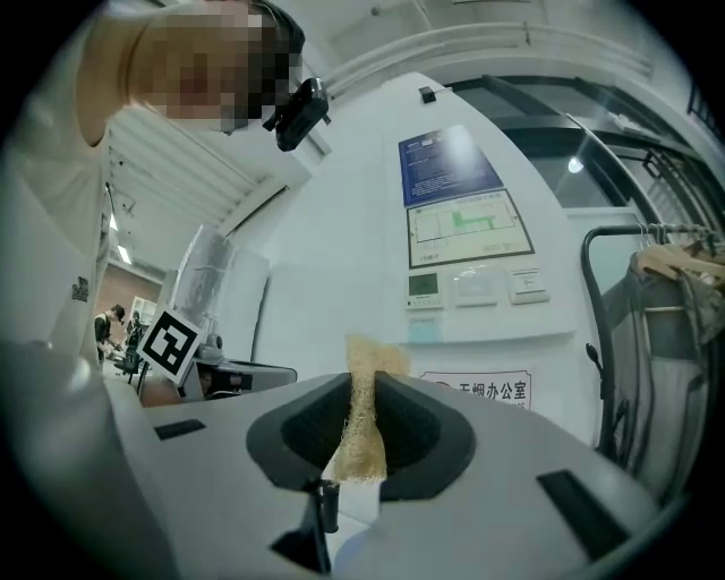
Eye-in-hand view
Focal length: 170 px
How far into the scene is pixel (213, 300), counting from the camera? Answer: roughly 52.8 centimetres
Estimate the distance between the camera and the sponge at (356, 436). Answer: roughly 9.2 centimetres
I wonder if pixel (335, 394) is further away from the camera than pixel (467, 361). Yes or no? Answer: no
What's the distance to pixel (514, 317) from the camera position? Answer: roughly 26.3 centimetres
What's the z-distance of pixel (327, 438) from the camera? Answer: roughly 7.3 centimetres
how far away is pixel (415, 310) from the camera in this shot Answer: roughly 37.2 centimetres
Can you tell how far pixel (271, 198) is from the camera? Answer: roughly 123.5 centimetres
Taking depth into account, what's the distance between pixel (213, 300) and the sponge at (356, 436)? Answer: roughly 71.8 centimetres
